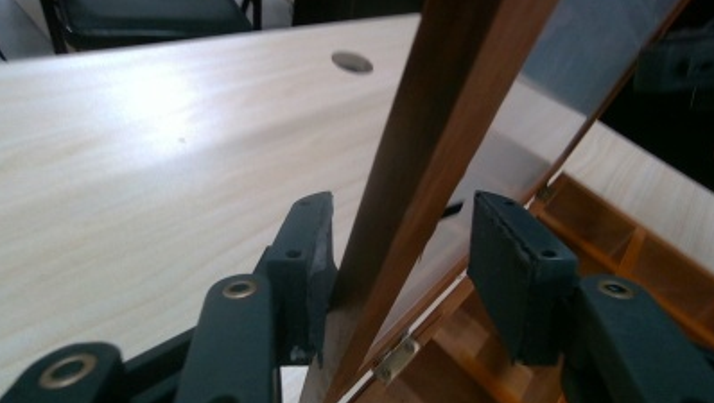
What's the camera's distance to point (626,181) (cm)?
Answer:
The depth is 42.1 cm.
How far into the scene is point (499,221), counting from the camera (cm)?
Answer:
Approximately 7.9 cm.
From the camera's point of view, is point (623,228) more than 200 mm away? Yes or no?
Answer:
yes
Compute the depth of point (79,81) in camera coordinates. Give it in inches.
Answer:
Roughly 11.9 in.
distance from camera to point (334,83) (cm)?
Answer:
About 40.2 cm.
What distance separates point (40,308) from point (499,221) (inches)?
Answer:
approx 8.5 in
